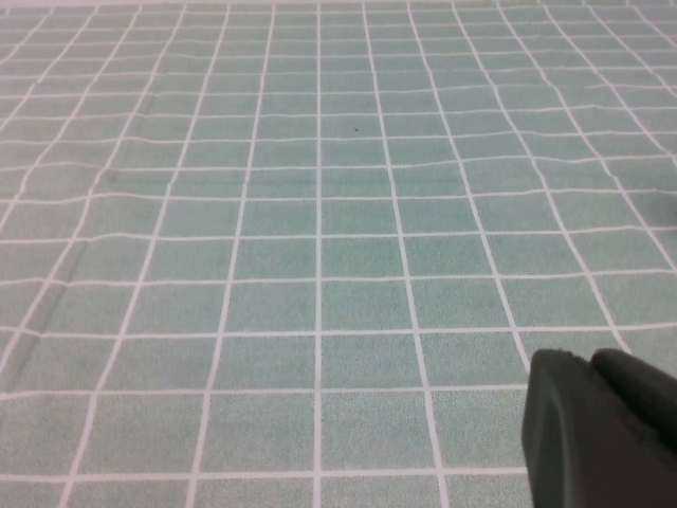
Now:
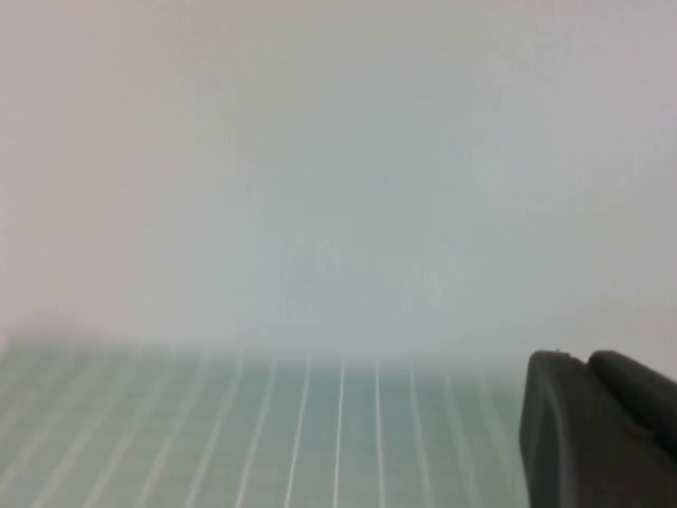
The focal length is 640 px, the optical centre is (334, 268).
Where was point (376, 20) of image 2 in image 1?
out of view
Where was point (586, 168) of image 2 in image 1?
out of view
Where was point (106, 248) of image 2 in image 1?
out of view
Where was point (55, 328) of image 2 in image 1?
out of view
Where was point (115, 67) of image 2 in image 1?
out of view
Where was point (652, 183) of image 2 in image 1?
out of view
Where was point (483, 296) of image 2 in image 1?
out of view
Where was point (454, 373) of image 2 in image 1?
out of view
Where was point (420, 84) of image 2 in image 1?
out of view
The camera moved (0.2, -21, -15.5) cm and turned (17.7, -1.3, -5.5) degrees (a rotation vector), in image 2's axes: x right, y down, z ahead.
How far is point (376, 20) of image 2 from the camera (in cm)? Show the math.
Same point in image 1: out of view, so can't triangulate
Depth ≈ 55.8 cm
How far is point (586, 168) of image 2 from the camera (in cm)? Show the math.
Same point in image 1: out of view, so can't triangulate
Depth ≈ 59.9 cm
